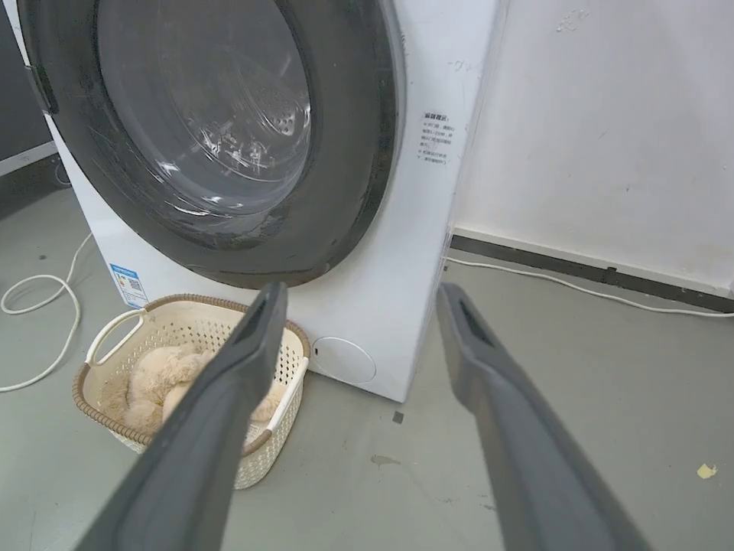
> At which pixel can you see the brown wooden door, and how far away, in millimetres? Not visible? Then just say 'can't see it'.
can't see it
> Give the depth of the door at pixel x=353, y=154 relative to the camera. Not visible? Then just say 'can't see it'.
355 millimetres
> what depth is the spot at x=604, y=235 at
906 millimetres
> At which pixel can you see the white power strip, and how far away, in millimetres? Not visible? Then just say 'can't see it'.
can't see it
